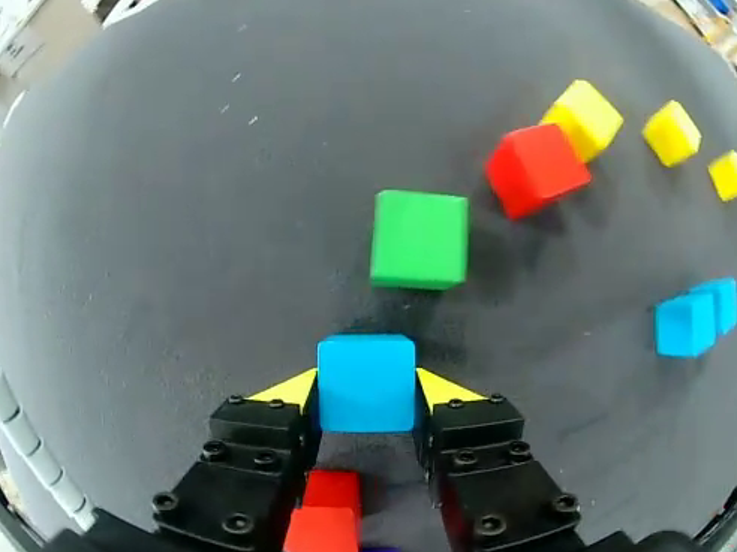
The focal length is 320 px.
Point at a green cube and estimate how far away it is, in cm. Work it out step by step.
Position in the image: (420, 238)
Edge pixels: (373, 237), (467, 244)
Span in pixels = √((467 − 373)² + (244 − 237)²) = 94 px
Actual span ≈ 3.0 cm
Distance = focal length × actual span ÷ span in pixels = 320 × 3.0 ÷ 94 = 10.2 cm
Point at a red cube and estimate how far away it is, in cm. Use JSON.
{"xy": [325, 512], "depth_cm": 8.3}
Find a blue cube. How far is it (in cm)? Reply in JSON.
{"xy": [366, 382], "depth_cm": 8.5}
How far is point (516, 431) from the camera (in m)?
0.066
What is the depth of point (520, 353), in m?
0.122
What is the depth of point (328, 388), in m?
0.085
